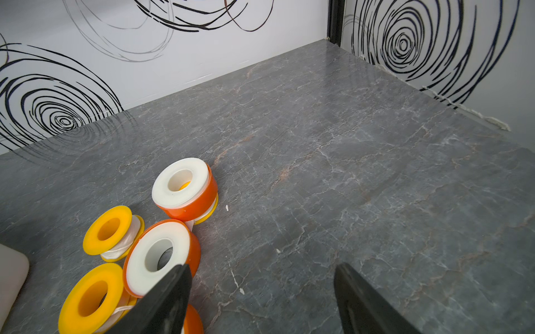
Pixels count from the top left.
For the roll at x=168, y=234 versus the yellow spool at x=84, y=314 in the camera frame, the vertical direction is up.
As seen in the photo, from the gripper the yellow spool is off to the left.
To line up with the roll, the gripper should sidestep left.
